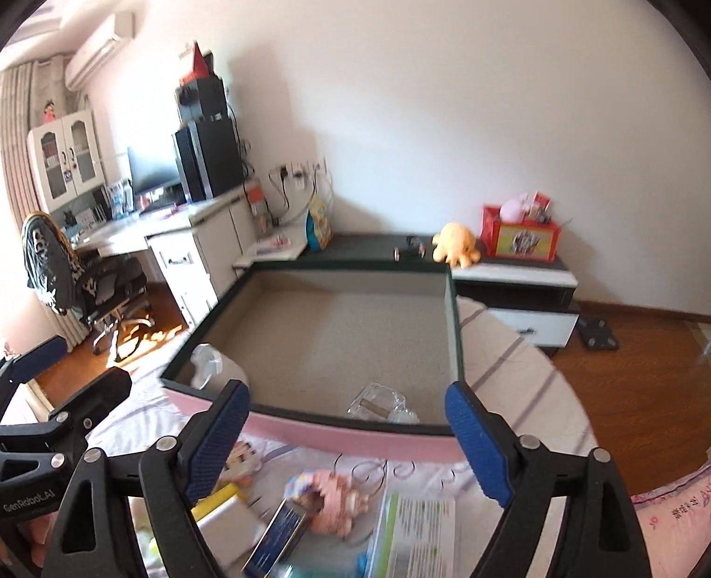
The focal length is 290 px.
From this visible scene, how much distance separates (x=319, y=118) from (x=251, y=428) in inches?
51.42

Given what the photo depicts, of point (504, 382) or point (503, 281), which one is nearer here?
point (504, 382)

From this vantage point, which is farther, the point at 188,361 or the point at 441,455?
the point at 188,361

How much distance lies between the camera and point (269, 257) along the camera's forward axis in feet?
3.94

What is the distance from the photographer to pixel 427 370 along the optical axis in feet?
0.92

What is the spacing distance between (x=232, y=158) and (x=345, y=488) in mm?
1410

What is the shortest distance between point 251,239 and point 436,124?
101.9cm

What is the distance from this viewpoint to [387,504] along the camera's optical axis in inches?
5.67

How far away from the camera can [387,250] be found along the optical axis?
48.29 inches

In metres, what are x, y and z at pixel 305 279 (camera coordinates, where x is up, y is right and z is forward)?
(0.014, -0.072, 0.408)

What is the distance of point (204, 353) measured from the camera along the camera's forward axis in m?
0.26

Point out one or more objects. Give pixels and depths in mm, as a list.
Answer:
- blue box (278, 536): 134 mm
- leaflet (416, 525): 128 mm
- low cabinet (514, 274): 994 mm

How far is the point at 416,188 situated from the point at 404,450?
1.23m

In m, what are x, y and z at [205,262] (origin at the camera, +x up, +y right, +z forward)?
(0.113, -0.601, 1.047)

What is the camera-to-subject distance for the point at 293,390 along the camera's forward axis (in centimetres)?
27.3

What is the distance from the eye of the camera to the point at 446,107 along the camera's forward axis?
1019mm

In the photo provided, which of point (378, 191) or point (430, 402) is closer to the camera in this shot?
point (430, 402)

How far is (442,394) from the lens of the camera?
253 millimetres
